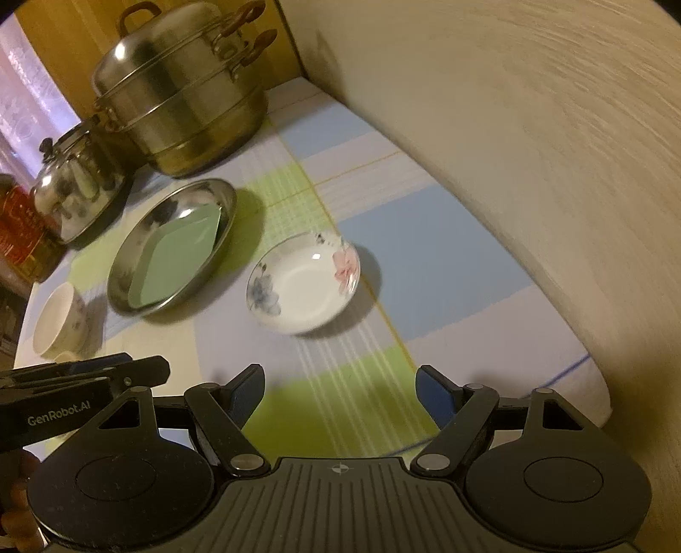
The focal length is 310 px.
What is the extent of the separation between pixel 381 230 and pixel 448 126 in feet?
0.397

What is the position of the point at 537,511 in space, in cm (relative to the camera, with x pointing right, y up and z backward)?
(3.5, -3.8, -3.8)

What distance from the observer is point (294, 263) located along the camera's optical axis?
0.301 metres

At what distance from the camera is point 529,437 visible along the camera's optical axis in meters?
0.060

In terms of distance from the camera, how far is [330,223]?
0.326 metres

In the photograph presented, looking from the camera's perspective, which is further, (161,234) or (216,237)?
(161,234)

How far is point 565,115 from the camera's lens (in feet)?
0.399

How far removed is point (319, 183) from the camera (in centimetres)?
36.8

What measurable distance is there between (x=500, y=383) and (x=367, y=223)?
195mm

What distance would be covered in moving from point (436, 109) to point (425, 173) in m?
0.085

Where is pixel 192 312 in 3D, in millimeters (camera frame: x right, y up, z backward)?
(-157, -19, -319)

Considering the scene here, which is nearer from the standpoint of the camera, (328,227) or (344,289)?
(344,289)

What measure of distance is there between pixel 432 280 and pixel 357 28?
31.2 cm

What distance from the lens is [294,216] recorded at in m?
0.348

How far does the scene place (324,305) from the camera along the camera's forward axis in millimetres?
274

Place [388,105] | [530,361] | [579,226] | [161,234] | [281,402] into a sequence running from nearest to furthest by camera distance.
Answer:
1. [579,226]
2. [530,361]
3. [281,402]
4. [388,105]
5. [161,234]

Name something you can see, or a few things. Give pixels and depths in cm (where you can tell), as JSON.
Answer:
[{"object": "floral dish", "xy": [304, 289], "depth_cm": 28.9}, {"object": "oil bottle", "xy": [18, 229]}]

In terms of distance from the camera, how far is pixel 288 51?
0.567 metres
